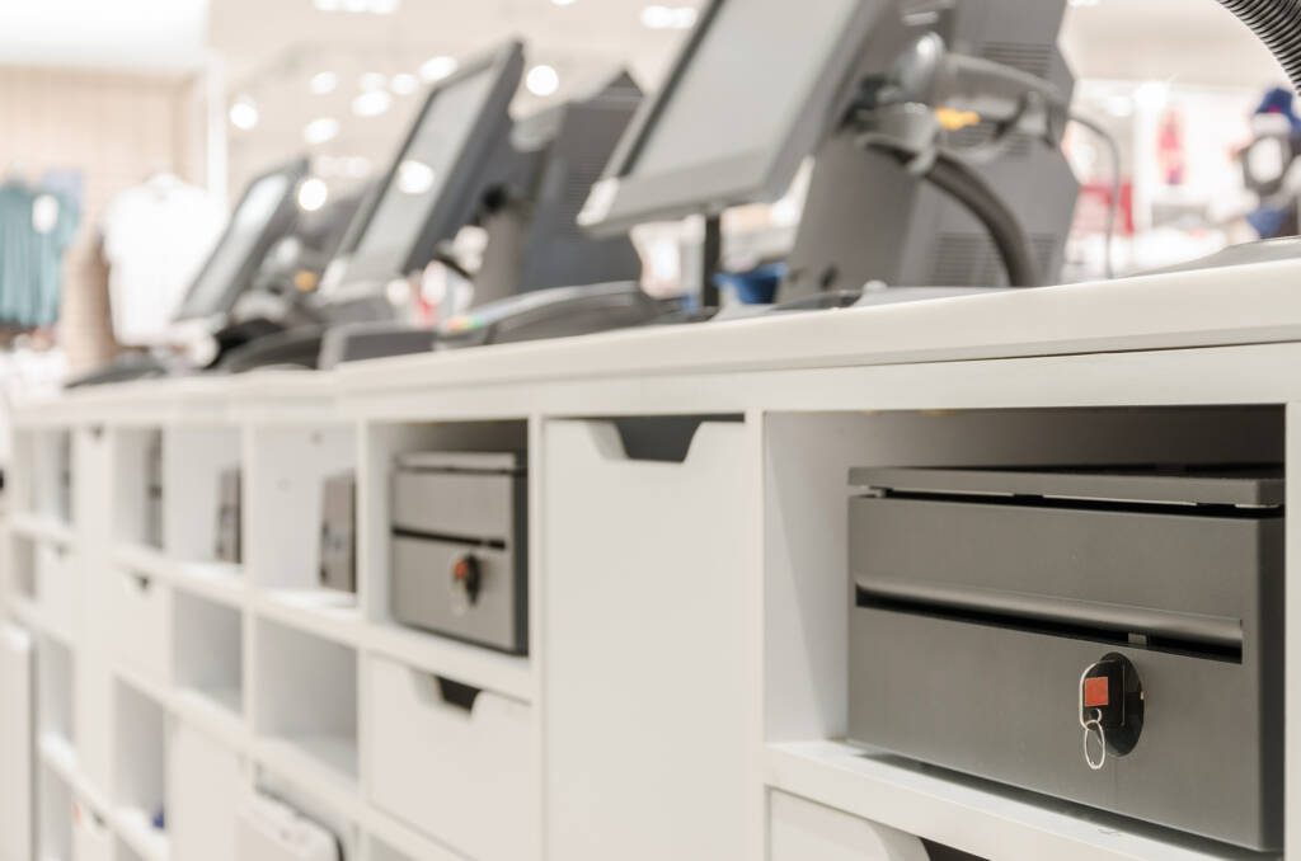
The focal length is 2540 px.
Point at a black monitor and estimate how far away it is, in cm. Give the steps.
Location: (430, 179)
Endpoints: (346, 302), (519, 42)
Span in the image = √((519 − 346)² + (302 − 42)²) = 312 px
Real span ≈ 35.5 cm
Distance from the camera = focal length × real span / span in the image = 2540 × 35.5 / 312 = 289.0 cm
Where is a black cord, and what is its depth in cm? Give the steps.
Location: (985, 213)
Endpoints: (895, 149), (1039, 282)
Span in the image = √((1039 − 895)² + (282 − 149)²) = 196 px
Real span ≈ 16.7 cm
Distance from the camera = focal length × real span / span in the image = 2540 × 16.7 / 196 = 216.4 cm
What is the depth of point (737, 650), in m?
1.693
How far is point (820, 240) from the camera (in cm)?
227.4
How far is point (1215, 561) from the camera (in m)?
1.415
